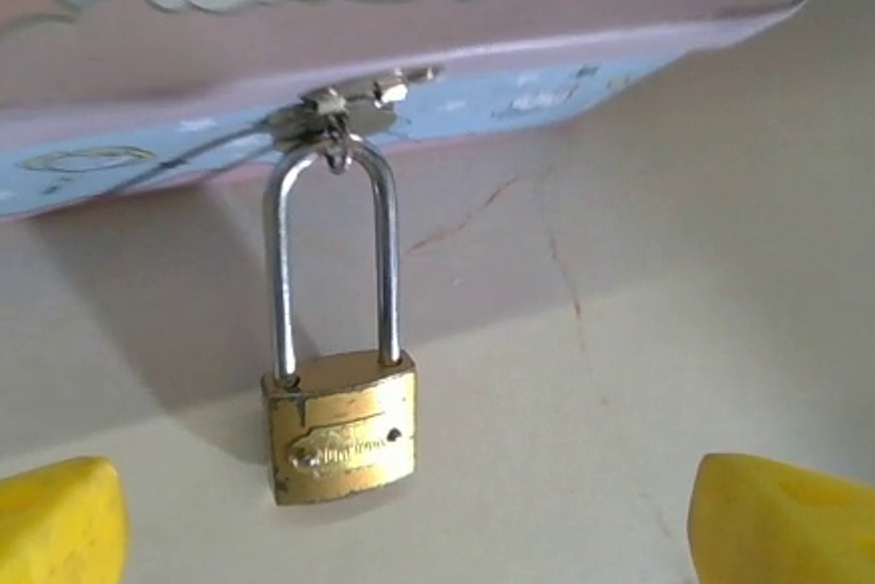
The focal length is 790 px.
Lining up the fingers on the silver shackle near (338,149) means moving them 0.5 in left and 0.8 in up.
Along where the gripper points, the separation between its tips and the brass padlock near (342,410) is 1.9 in.
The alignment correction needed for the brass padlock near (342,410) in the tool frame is 0.5 in left and 1.1 in down.
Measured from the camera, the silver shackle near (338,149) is 5.4 in away.
